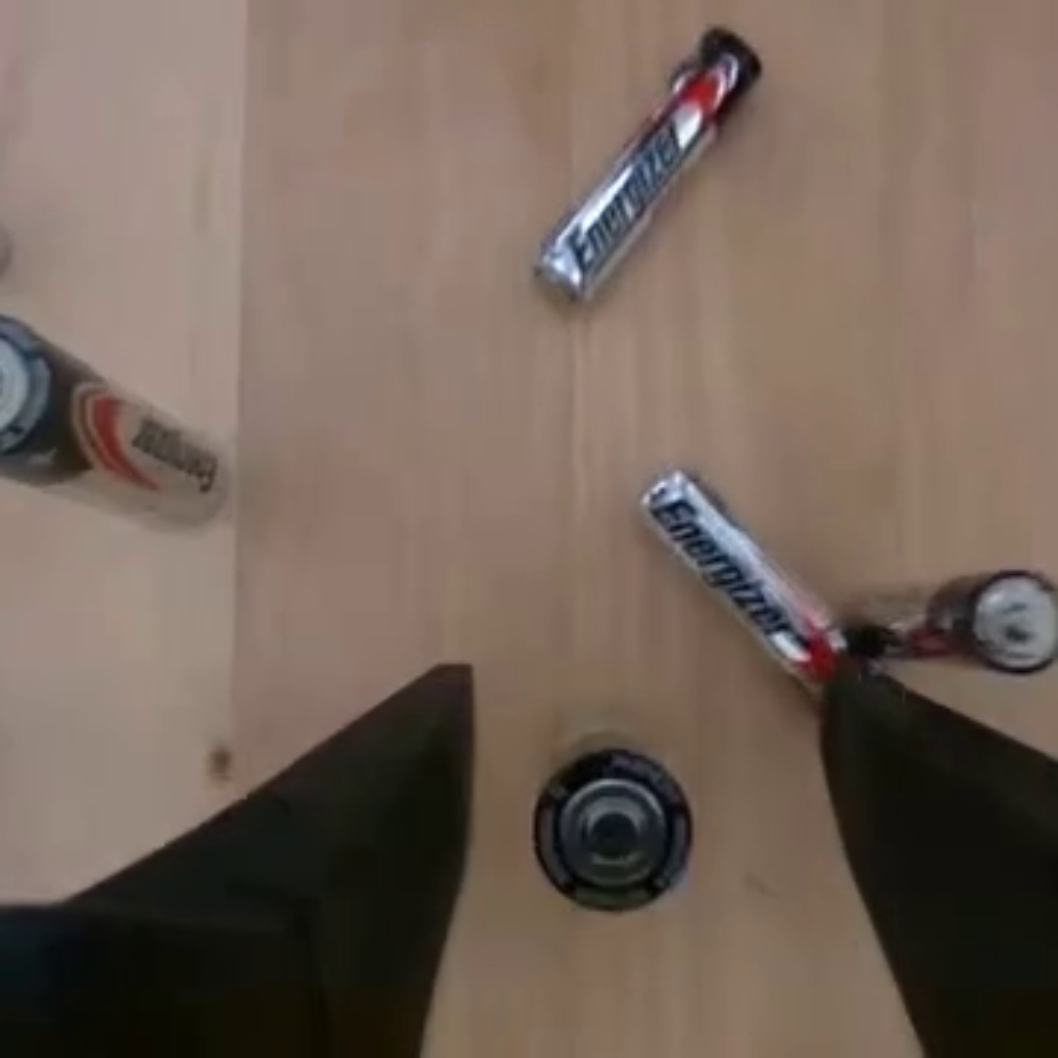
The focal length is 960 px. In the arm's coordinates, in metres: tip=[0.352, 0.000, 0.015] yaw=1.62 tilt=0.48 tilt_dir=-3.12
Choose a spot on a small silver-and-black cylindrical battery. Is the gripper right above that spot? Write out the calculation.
Small silver-and-black cylindrical battery: at (612, 824)
Where the gripper would land: (652, 696)
Error right in the picture ≈ -0.007 m
Error up in the picture ≈ -0.016 m
Picture right, in the arm's axes = (cos(yaw), sin(yaw)) = (cos(1.62), sin(1.62)) = (-0.049, 0.999)
Picture up, in the arm's axes = (-sin(yaw), cos(yaw)) = (-0.999, -0.049)
Move = error right × picture right + error up × picture up = -0.007 × (-0.049, 0.999) + (-0.016) × (-0.999, -0.049) = (0.016, -0.006) m
New position = tip + move = (0.352, 0.000) + (0.016, -0.006) = (0.368, -0.006) m
Length of the move = √(0.016² + (-0.006)²) = 0.017 m
Lined up (within 0.02 m)? 0.017 < 0.02, so yes
